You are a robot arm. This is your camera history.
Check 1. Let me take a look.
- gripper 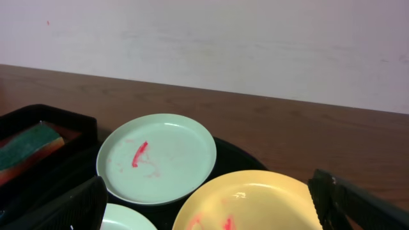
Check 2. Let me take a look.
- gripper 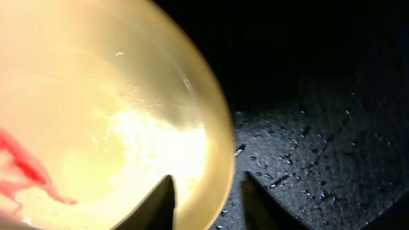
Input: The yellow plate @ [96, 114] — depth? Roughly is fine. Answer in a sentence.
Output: Along the camera's viewing axis, the yellow plate @ [96, 114] is 12 cm out.
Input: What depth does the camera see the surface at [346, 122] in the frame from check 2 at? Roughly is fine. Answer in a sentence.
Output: Judging by eye, the surface at [346, 122] in the frame from check 2 is 11 cm from the camera.
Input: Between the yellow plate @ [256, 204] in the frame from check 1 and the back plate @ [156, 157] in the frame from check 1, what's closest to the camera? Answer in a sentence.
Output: Looking at the yellow plate @ [256, 204] in the frame from check 1 and the back plate @ [156, 157] in the frame from check 1, what sits nearer the lens is the yellow plate.
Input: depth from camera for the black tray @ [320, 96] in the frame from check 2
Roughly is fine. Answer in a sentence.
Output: Along the camera's viewing axis, the black tray @ [320, 96] in the frame from check 2 is 11 cm out.
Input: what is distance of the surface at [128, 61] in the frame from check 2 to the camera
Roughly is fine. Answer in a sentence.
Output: The distance between the lens and the surface at [128, 61] in the frame from check 2 is 10 cm.
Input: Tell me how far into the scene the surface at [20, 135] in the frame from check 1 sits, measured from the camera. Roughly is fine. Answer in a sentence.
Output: In camera coordinates, the surface at [20, 135] in the frame from check 1 has a depth of 36 cm.
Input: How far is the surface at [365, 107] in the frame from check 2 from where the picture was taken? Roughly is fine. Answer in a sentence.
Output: The photo places the surface at [365, 107] in the frame from check 2 at a depth of 10 cm.
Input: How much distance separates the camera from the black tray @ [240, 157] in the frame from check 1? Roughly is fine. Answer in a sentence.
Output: Seen from the camera, the black tray @ [240, 157] in the frame from check 1 lies at a depth of 34 cm.
